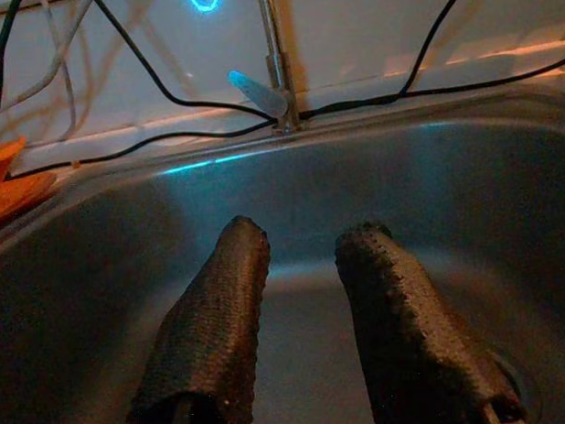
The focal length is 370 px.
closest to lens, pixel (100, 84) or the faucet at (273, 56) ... The faucet at (273, 56).
